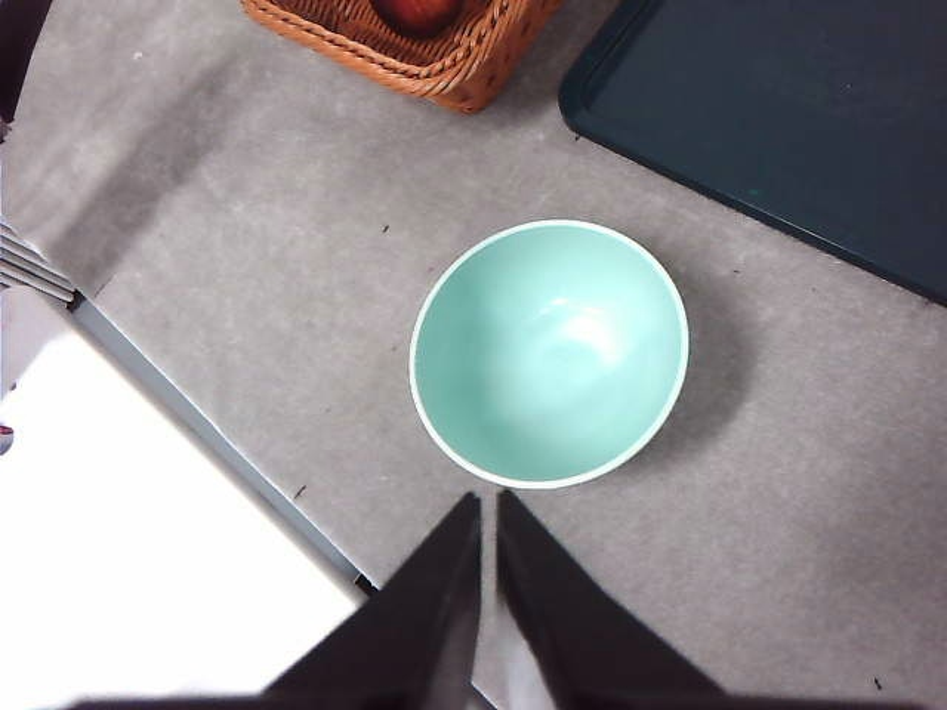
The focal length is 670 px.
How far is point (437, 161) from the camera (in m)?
0.40
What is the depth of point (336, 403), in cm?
36.9
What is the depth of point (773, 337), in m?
0.31
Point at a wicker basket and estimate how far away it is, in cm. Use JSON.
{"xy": [462, 67], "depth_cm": 33.6}
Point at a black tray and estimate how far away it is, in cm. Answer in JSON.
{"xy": [796, 111], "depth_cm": 33.3}
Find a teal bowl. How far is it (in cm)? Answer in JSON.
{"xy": [551, 339], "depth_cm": 33.8}
